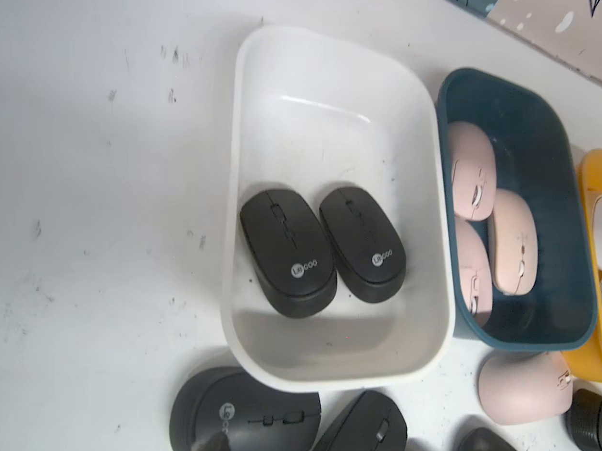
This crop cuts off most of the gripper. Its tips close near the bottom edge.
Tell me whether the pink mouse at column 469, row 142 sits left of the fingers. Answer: nope
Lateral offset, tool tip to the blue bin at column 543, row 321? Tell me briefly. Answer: That's 19.7 centimetres right.
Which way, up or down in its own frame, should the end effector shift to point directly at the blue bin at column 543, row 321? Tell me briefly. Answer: The gripper should go down.
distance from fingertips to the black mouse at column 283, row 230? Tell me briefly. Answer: roughly 17.4 centimetres
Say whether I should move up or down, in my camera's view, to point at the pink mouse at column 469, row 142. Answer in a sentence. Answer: It has to go up to point at the pink mouse at column 469, row 142.
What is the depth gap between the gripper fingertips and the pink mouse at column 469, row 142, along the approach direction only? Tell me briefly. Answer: Looks like 28.1 centimetres.
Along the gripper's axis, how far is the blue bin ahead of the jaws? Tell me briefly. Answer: 20.7 centimetres ahead.
